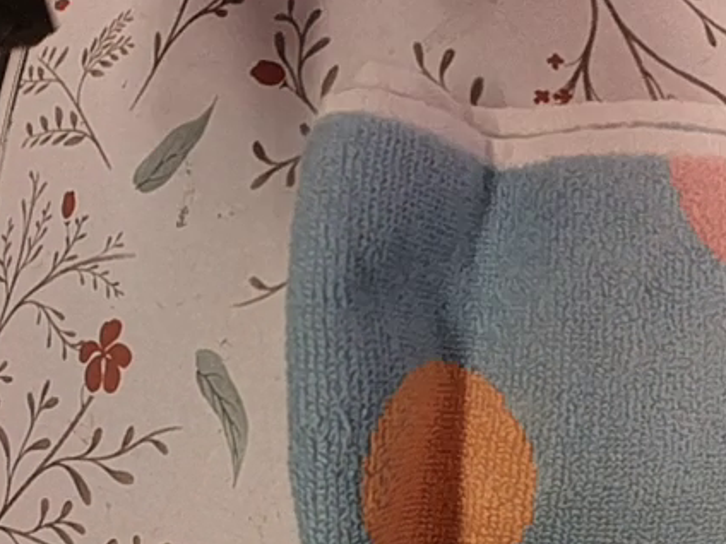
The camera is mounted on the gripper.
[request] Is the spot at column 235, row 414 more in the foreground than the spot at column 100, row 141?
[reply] Yep
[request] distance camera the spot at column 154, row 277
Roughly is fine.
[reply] Roughly 0.14 metres.
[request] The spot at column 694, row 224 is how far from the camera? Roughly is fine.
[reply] About 0.11 metres from the camera.
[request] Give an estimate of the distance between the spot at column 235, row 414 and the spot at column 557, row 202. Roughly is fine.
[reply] It comes to 0.08 metres.
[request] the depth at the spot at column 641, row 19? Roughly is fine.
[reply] The camera is 0.12 metres from the spot at column 641, row 19.
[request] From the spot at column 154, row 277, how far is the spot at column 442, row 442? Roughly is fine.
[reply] They're about 0.08 metres apart.
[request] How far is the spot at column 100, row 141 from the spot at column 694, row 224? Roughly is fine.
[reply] About 0.16 metres, straight-line.
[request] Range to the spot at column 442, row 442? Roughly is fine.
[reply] 0.10 metres.
